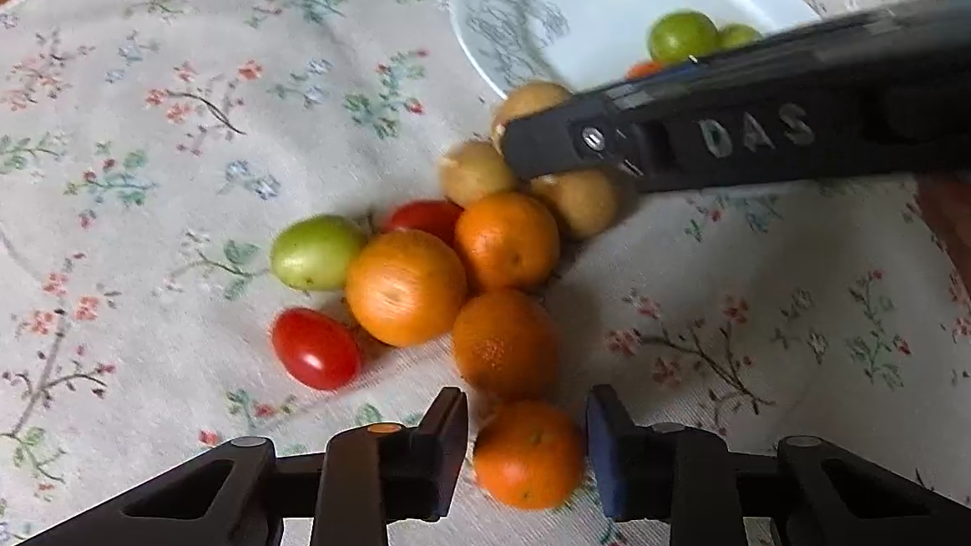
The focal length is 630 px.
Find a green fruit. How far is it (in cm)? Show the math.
Position in the image: (314, 252)
Opposite edges: (295, 289), (333, 215)
Size in the image = √((333 - 295)² + (289 - 215)²) = 83 px
Physical size ≈ 2.6 cm
Distance from the camera = focal length × physical size / size in the image = 630 × 2.6 / 83 = 19.7 cm
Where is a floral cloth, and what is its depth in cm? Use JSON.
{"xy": [82, 181], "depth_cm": 20.1}
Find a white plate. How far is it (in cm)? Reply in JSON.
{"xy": [532, 15], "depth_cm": 28.1}
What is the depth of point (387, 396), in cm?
17.9
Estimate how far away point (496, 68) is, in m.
0.242
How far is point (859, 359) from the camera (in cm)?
20.9
